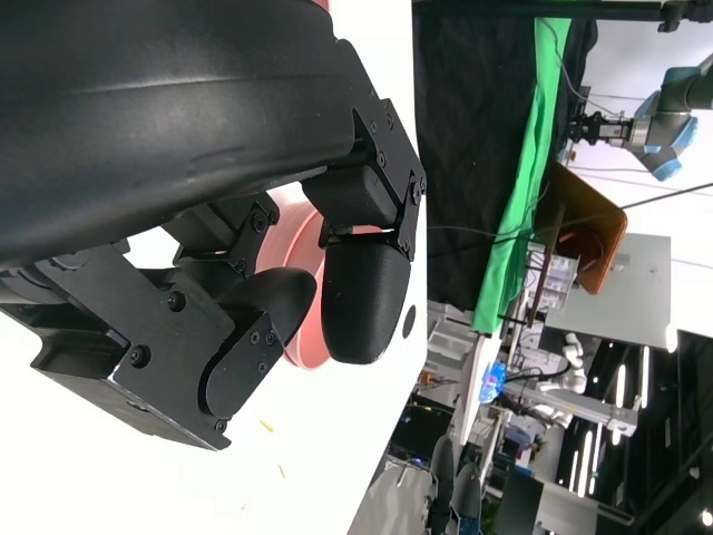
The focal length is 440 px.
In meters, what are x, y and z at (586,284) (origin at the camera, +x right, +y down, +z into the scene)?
(0.588, 0.045, 1.154)

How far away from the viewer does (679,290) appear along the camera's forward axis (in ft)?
7.188

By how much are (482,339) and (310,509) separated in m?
0.805

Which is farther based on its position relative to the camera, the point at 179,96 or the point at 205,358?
the point at 205,358

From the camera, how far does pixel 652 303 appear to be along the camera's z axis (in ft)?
4.563

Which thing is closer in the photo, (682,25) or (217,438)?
(217,438)

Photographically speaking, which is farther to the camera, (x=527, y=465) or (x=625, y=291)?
(x=527, y=465)

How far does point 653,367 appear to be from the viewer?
15.950 feet

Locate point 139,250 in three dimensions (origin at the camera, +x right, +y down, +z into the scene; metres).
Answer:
(-0.116, -0.009, 0.229)

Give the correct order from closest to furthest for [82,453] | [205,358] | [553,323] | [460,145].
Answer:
[205,358] → [82,453] → [460,145] → [553,323]

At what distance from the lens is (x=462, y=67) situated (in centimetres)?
78.5

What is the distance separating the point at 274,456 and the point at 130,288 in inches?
15.50

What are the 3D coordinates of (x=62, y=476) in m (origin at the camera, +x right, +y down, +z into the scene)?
(-0.149, 0.104, 0.217)

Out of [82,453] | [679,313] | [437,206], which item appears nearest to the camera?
[82,453]

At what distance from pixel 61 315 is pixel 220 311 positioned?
0.095ft

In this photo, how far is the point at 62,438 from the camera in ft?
0.701

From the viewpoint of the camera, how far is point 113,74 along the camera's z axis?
56 mm

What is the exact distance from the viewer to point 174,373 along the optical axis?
85 mm

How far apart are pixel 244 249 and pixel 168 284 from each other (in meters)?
0.054

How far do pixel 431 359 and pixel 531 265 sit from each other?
492 mm

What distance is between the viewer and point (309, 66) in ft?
0.280

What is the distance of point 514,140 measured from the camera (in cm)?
83.7

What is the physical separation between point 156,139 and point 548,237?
1180mm
